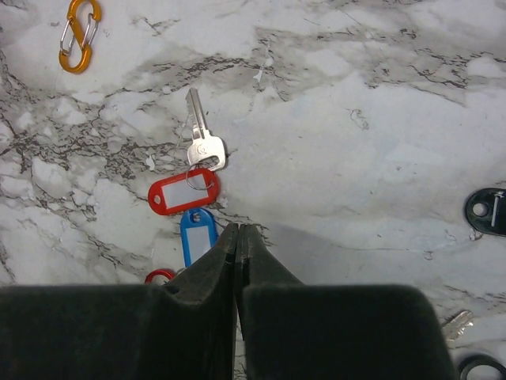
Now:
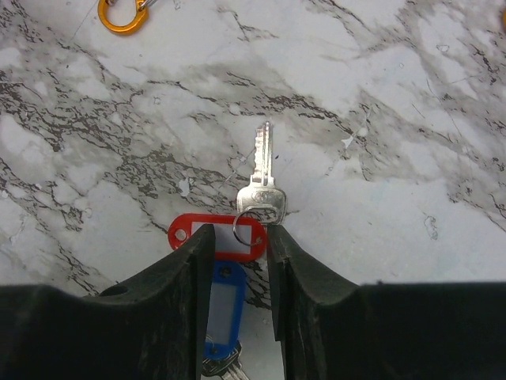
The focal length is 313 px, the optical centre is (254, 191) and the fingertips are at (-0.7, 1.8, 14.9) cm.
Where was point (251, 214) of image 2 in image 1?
[200, 165]
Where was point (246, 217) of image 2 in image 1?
[196, 168]
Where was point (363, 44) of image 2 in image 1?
out of view
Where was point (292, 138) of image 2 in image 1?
[214, 92]
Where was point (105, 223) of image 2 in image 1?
[109, 209]
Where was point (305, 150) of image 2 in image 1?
[227, 98]
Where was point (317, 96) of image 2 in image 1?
[223, 51]
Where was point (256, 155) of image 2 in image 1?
[191, 118]
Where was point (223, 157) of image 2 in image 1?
[169, 130]
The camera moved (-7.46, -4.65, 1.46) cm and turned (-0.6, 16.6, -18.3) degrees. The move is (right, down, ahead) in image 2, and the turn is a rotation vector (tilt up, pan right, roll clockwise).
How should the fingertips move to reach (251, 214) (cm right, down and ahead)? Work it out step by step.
Match in image 1: (200, 165)
Lens distortion: small
Corrected for the turn = (200, 165) rotated by (0.6, -16.6, 18.3) degrees = (113, 127)
Parallax in x = 113 - 251 = -138 px
Pixels from centre = 113 - 254 = -141 px
Depth = (focal length * move right - pixels from centre * move ahead) / parallax = (313 * (-7.46) - (-141) * 1.46) / (-138) = (-2334.98 - (-205.86)) / (-138) = -2129.12 / (-138) = 15.4 cm
Right of the camera = (x - centre x) * depth / focal length = (251 - 254) * 15.4 / 313 = -0.1 cm
Down from the camera = (y - centre y) * depth / focal length = (214 - 191) * 15.4 / 313 = 1.1 cm
Offset = (right, down, depth) - fingertips = (-0.1, 1.1, 15.4) - (-0.7, 1.8, 14.9) = (0.6, -0.7, 0.5) cm
If I closed now, would that point be between the fingertips? maybe
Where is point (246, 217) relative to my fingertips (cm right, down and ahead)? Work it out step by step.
Match in image 1: (196, 168)
Lens distortion: small
Corrected for the turn = (196, 168) rotated by (0.6, -16.6, 18.3) degrees = (108, 128)
Parallax in x = 108 - 246 = -138 px
Pixels from centre = 108 - 254 = -146 px
Depth = (focal length * move right - pixels from centre * move ahead) / parallax = (313 * (-7.46) - (-146) * 1.46) / (-138) = (-2334.98 - (-213.16)) / (-138) = -2121.82 / (-138) = 15.4 cm
Right of the camera = (x - centre x) * depth / focal length = (246 - 254) * 15.4 / 313 = -0.4 cm
Down from the camera = (y - centre y) * depth / focal length = (217 - 191) * 15.4 / 313 = 1.3 cm
Offset = (right, down, depth) - fingertips = (-0.4, 1.3, 15.4) - (-0.7, 1.8, 14.9) = (0.3, -0.5, 0.5) cm
If I closed now, would that point be between the fingertips? maybe
